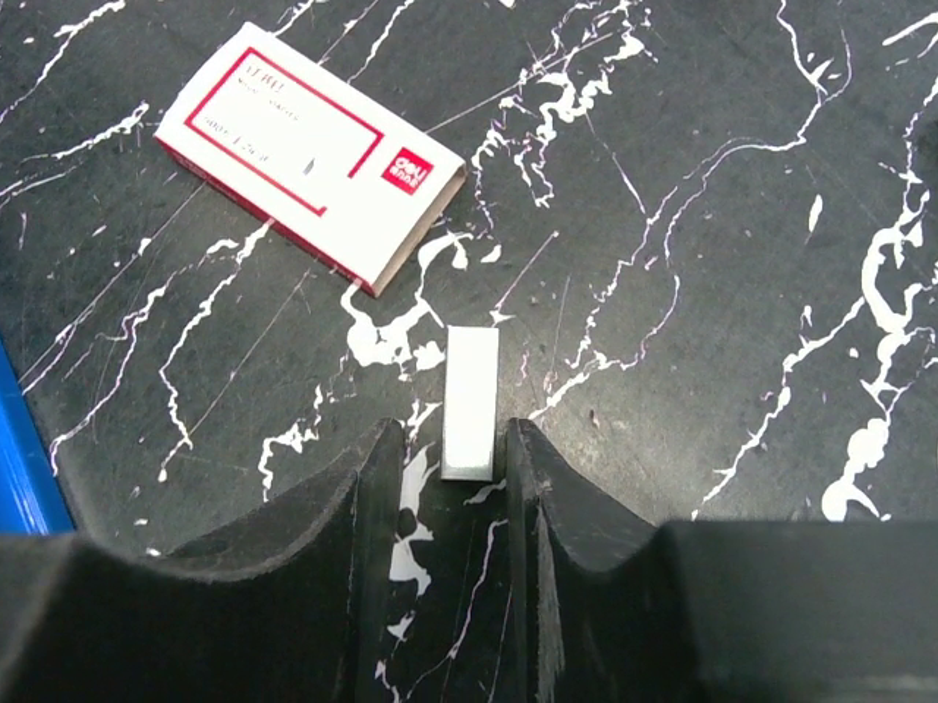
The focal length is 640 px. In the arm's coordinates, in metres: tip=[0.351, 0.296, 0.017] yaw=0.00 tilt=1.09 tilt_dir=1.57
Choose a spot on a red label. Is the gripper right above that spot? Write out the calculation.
Red label: at (408, 169)
Going straight down, the gripper lands at: (451, 433)
Offset right in the picture ~ -0.010 m
Offset up in the picture ~ 0.063 m
Picture right, in the arm's axes = (cos(yaw), sin(yaw)) = (cos(0.00), sin(0.00)) = (1.000, 0.000)
Picture up, in the arm's axes = (-sin(yaw), cos(yaw)) = (0.000, 1.000)
Move = offset right * picture right + offset up * picture up = -0.010 * (1.000, 0.000) + 0.063 * (0.000, 1.000) = (-0.010, 0.063) m
Target = tip + move = (0.351, 0.296) + (-0.010, 0.063) = (0.341, 0.359) m
Length of the move = sqrt((-0.010)**2 + 0.063**2) = 0.064 m
Lined up (within 0.02 m)? 0.064 >= 0.02, so no
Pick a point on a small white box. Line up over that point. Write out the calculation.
Small white box: at (321, 161)
Going straight down, the gripper lands at: (451, 433)
Offset right in the picture ~ -0.031 m
Offset up in the picture ~ 0.065 m
Picture right, in the arm's axes = (cos(yaw), sin(yaw)) = (cos(0.00), sin(0.00)) = (1.000, 0.000)
Picture up, in the arm's axes = (-sin(yaw), cos(yaw)) = (0.000, 1.000)
Move = offset right * picture right + offset up * picture up = -0.031 * (1.000, 0.000) + 0.065 * (0.000, 1.000) = (-0.031, 0.065) m
Target = tip + move = (0.351, 0.296) + (-0.031, 0.065) = (0.320, 0.361) m
Length of the move = sqrt((-0.031)**2 + 0.065**2) = 0.072 m
Lined up before the move (within 0.02 m)? 0.072 >= 0.02, so no
